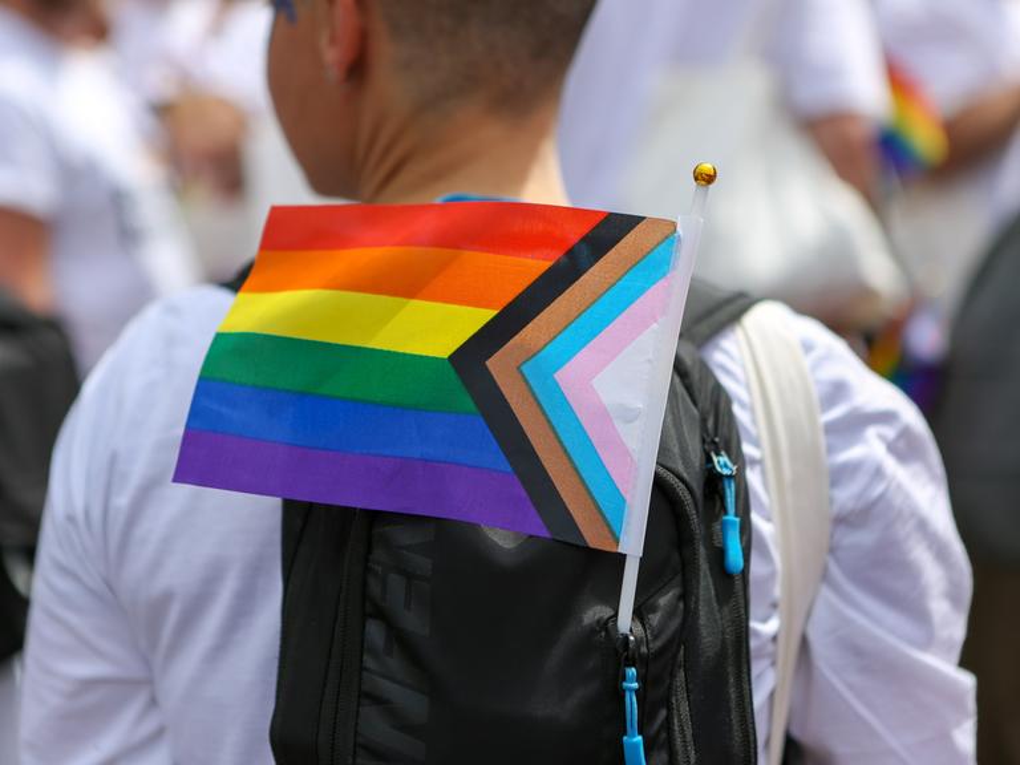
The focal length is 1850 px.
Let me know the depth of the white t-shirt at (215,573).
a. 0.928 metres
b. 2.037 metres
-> a
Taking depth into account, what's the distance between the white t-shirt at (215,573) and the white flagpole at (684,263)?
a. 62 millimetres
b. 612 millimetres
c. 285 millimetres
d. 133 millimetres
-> c
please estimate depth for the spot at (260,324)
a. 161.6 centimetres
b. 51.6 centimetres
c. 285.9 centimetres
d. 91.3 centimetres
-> d
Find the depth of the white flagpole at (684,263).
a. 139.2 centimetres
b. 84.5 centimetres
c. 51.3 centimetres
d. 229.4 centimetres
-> b
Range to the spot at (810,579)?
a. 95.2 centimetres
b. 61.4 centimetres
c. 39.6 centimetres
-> a
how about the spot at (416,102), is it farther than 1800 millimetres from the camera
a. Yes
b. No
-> b
